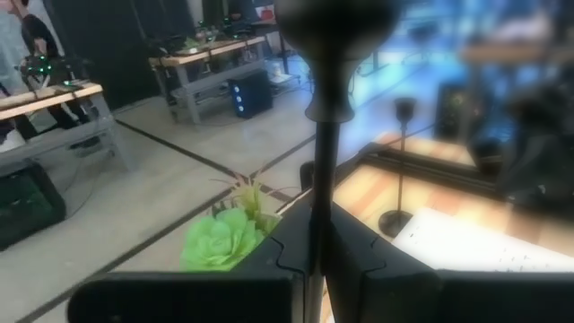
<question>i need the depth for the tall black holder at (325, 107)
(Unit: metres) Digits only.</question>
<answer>0.08</answer>
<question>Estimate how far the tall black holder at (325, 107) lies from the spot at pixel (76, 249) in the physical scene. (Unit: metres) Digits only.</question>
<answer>2.37</answer>
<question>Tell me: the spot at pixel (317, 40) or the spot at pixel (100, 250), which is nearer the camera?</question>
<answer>spot at pixel (317, 40)</answer>
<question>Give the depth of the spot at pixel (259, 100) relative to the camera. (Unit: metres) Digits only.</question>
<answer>3.73</answer>
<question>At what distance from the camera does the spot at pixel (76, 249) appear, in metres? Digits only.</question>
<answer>1.89</answer>
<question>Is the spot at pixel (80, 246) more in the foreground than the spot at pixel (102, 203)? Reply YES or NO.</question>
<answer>YES</answer>
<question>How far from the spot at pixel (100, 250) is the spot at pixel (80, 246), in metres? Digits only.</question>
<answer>0.19</answer>
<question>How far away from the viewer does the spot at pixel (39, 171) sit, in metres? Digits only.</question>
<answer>2.09</answer>
